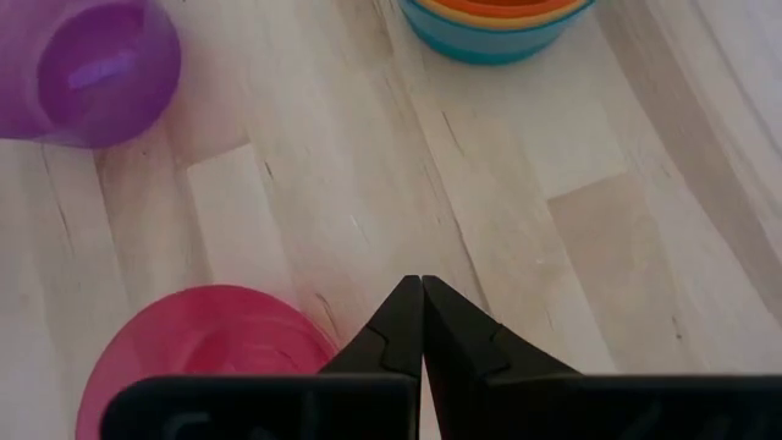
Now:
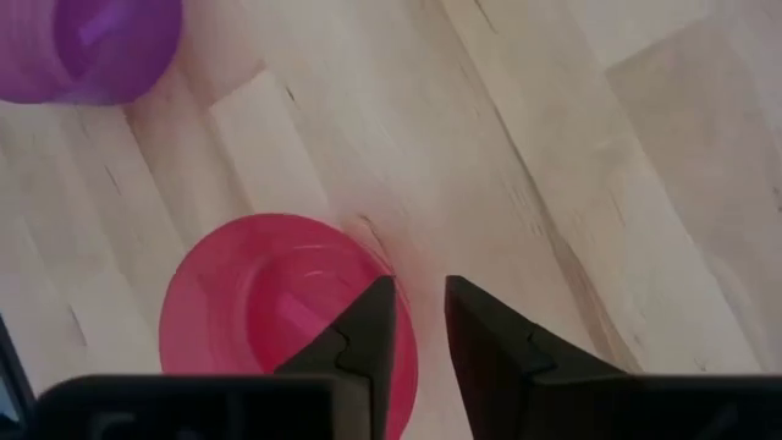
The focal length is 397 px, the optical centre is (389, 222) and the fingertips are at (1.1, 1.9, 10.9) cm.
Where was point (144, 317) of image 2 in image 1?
[64, 392]
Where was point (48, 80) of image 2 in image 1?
[22, 117]
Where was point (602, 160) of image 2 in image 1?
[540, 274]
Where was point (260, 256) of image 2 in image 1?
[208, 325]
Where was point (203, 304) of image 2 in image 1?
[138, 373]
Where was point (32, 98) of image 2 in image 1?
[7, 133]
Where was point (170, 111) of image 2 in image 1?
[144, 165]
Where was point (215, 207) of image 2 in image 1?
[173, 274]
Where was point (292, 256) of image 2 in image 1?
[241, 328]
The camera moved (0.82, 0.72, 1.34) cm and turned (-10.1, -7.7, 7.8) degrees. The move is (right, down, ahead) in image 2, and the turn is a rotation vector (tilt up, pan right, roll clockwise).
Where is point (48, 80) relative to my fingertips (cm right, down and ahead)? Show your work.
In image 1: (22, 117)
Lens distortion: small
Without the rotation = (22, 117) rotated by (10.1, 7.7, -7.8) degrees = (82, 100)
Parallax in x = 82 - 48 = 34 px
Pixels from centre = 82 - 389 = -307 px
Depth = (focal length · move right - pixels from centre · move ahead) / parallax = (397 · 0.82 - (-307) · 1.34) / 34 = (325.54 - (-411.38)) / 34 = 736.92 / 34 = 21.7 cm
Right of the camera ≈ -18.9 cm
Down from the camera ≈ -7.9 cm
From the fingertips = (right, down, depth) - fingertips = (-18.9, -7.9, 21.7) - (1.1, 1.9, 10.9) = (-20.0, -9.8, 10.8) cm
Between the fingers? no
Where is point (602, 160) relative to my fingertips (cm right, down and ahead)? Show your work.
In image 1: (540, 274)
Lens distortion: small
Without the rotation = (540, 274) rotated by (10.1, 7.7, -7.8) degrees = (605, 179)
Parallax in y = 179 - 160 = 19 px
Pixels from centre = 179 - 222 = -43 px
Depth = (focal length · move down - pixels from centre · move ahead) / parallax = (397 · 0.72 - (-43) · 1.34) / 19 = (285.84 - (-57.62)) / 19 = 343.46 / 19 = 18.1 cm
Right of the camera = (x - centre x) · depth / focal length = (602 - 389) · 18.1 / 397 = 9.7 cm
Down from the camera = (y - centre y) · depth / focal length = (160 - 222) · 18.1 / 397 = -2.8 cm
From the fingertips = (right, down, depth) - fingertips = (9.7, -2.8, 18.1) - (1.1, 1.9, 10.9) = (8.6, -4.7, 7.2) cm
Between the fingers? no
